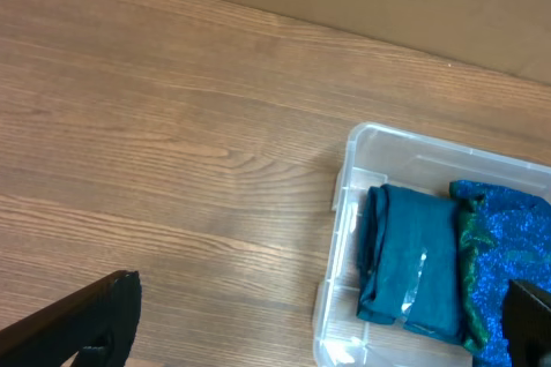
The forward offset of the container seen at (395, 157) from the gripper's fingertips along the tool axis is 38.4 cm.
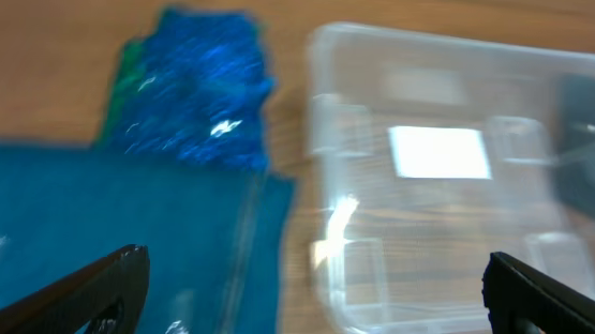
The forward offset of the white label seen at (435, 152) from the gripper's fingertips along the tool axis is 33.6 cm.
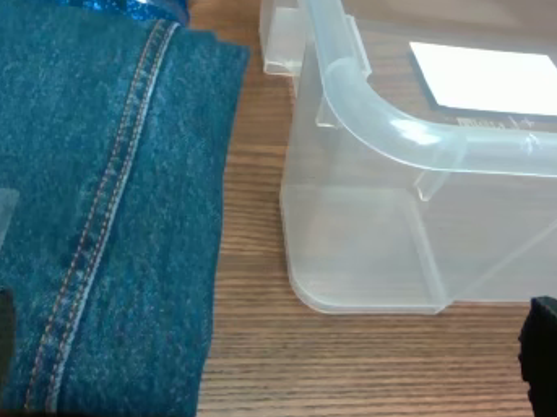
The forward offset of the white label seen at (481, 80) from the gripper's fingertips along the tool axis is 29.8 cm.
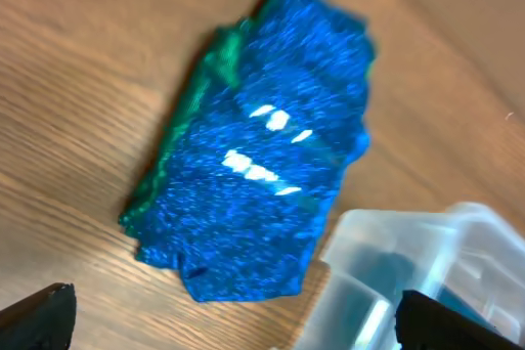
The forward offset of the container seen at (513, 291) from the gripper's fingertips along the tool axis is 19.1 cm.
